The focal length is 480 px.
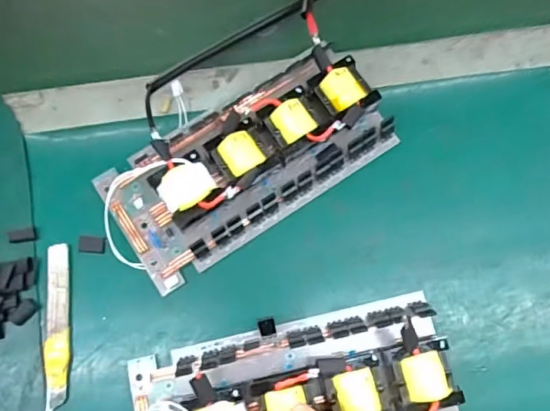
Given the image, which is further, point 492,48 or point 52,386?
point 492,48

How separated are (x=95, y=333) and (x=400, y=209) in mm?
325

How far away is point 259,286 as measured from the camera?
0.485 meters

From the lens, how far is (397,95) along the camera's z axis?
1.712 ft

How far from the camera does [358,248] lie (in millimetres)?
479

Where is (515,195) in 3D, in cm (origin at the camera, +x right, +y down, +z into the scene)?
(25.3, -1.0, 50.7)

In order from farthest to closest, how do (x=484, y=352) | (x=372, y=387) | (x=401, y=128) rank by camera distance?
(x=401, y=128)
(x=484, y=352)
(x=372, y=387)

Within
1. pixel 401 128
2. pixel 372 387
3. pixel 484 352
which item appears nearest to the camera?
pixel 372 387

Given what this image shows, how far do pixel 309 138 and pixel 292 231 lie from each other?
9.5cm

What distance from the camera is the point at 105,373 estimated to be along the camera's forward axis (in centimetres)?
45.7

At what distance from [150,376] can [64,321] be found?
10.0 cm

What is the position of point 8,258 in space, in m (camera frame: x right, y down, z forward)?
(-0.261, 0.052, 0.473)

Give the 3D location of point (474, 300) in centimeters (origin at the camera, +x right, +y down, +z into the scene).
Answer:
(19.5, 9.4, 47.4)

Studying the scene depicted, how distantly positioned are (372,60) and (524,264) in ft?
0.868

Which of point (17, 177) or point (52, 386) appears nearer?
point (52, 386)

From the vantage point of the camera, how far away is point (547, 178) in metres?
0.511

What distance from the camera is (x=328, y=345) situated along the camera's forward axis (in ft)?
1.500

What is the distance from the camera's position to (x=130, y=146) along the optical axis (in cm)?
51.2

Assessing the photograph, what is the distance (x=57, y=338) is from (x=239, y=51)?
1.144 ft

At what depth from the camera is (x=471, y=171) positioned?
51.0 cm

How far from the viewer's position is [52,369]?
449 millimetres

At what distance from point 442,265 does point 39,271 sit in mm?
399
